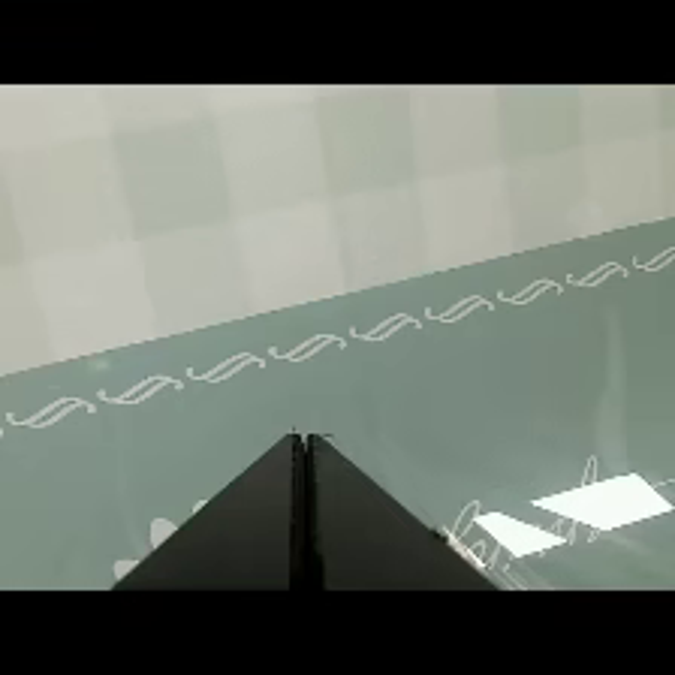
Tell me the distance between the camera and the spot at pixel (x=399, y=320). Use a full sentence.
From the look of it, the spot at pixel (x=399, y=320) is 0.318 m from the camera.
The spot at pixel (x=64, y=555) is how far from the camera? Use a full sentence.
The camera is separated from the spot at pixel (x=64, y=555) by 0.295 m.
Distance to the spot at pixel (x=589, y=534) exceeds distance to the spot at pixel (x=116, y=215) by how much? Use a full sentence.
The spot at pixel (x=589, y=534) is farther from the camera than the spot at pixel (x=116, y=215) by 0.091 m.
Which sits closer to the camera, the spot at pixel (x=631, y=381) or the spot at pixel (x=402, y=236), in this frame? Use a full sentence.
Looking at the spot at pixel (x=631, y=381) and the spot at pixel (x=402, y=236), the camera sits closer to the spot at pixel (x=402, y=236).
